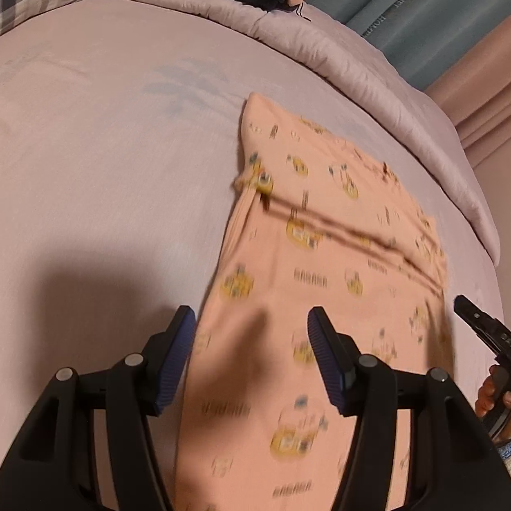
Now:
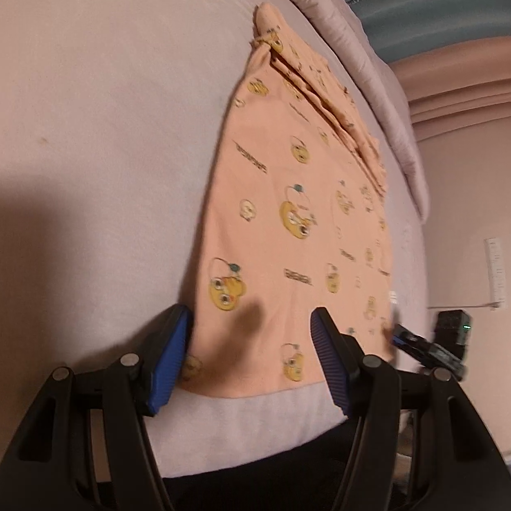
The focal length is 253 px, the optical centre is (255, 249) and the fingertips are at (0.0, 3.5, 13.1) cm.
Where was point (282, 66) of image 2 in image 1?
[280, 209]
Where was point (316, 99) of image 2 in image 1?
[338, 232]
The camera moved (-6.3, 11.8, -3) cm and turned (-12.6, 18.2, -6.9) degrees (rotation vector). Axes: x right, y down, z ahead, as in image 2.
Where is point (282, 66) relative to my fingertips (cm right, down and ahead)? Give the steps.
Same point in image 1: (280, 209)
Lens distortion: too large to triangulate
Depth ≈ 21.8 cm
Right of the camera ≈ 2.9 cm
Down from the camera ≈ -19.6 cm
From the fingertips = (right, down, depth) - fingertips = (2.9, -19.6, 21.8) - (0.0, 3.5, 13.1) = (2.9, -23.1, 8.7) cm
Between the fingers? no
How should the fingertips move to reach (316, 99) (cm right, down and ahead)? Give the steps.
Same point in image 1: (338, 232)
Lens distortion: too large to triangulate
Depth ≈ 25.8 cm
Right of the camera ≈ 7.3 cm
Down from the camera ≈ -17.9 cm
From the fingertips = (right, down, depth) - fingertips = (7.3, -17.9, 25.8) - (0.0, 3.5, 13.1) = (7.3, -21.4, 12.7) cm
Between the fingers? no
